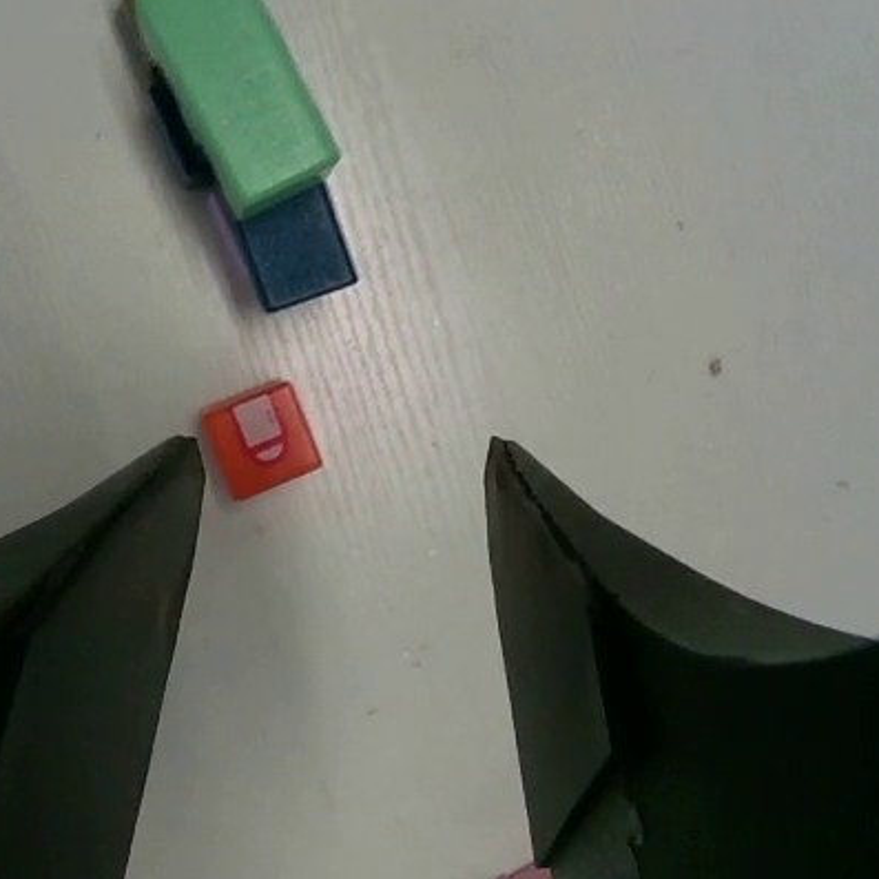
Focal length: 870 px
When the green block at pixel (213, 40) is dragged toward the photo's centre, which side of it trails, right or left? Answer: left
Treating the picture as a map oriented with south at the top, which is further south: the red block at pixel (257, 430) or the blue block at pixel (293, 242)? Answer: the blue block
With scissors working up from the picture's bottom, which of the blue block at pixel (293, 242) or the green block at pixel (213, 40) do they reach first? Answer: the blue block
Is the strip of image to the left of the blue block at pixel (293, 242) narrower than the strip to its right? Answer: yes
